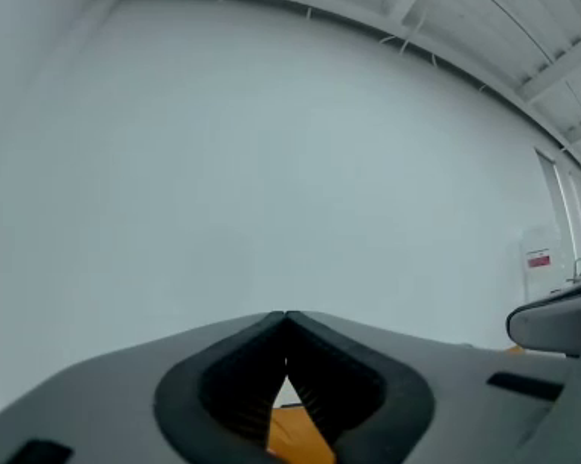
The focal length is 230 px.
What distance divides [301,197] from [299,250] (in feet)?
0.63

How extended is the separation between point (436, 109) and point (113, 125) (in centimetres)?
171.5

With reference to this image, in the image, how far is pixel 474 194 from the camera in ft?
3.62

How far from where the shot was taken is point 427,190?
99.8cm

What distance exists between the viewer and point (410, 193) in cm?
96.5

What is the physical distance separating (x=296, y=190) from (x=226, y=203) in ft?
0.84

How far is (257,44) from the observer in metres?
0.92

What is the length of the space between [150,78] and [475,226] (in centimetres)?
174.6

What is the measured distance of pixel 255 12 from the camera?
976 mm

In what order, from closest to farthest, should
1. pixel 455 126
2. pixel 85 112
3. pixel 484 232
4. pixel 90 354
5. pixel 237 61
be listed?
1. pixel 90 354
2. pixel 85 112
3. pixel 237 61
4. pixel 484 232
5. pixel 455 126

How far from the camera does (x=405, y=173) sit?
0.98m

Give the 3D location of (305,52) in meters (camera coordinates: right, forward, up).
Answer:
(0.088, 0.990, 0.945)

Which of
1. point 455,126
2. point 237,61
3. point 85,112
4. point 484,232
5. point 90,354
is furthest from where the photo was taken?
point 455,126

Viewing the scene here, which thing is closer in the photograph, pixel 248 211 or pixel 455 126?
pixel 248 211

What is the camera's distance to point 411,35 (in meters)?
1.11

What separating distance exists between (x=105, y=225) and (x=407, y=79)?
173.2 cm

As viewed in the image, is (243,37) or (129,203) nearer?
(129,203)

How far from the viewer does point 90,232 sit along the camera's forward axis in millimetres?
596

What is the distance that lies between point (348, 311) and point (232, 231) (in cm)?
48.3

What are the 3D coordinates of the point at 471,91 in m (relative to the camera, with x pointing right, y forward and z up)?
(1.530, 1.410, 1.122)

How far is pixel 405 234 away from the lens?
0.91m

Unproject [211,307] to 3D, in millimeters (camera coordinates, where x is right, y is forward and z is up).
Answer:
(-238, 671, -234)
